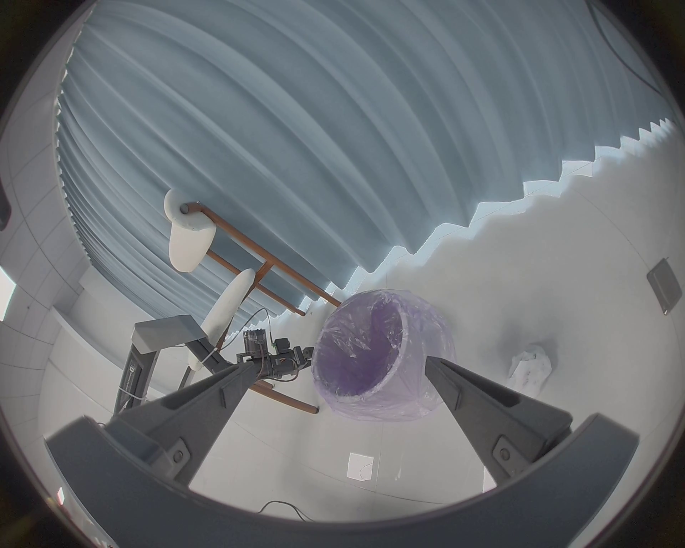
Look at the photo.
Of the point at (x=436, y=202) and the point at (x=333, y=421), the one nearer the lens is the point at (x=333, y=421).
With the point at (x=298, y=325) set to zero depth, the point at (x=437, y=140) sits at -630 mm.
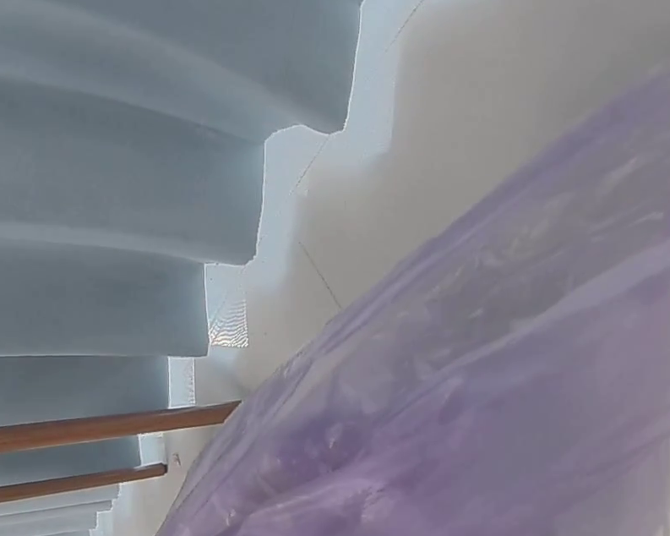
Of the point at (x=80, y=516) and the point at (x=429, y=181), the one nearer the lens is the point at (x=429, y=181).
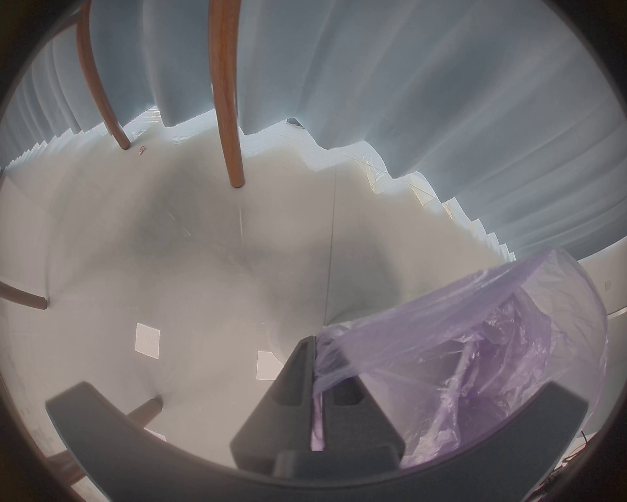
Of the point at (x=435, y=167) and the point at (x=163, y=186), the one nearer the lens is the point at (x=163, y=186).
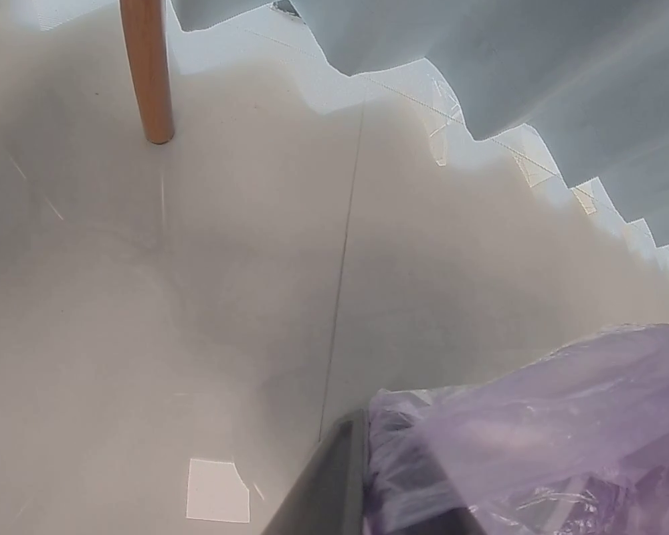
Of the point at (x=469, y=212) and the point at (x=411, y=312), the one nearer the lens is the point at (x=411, y=312).
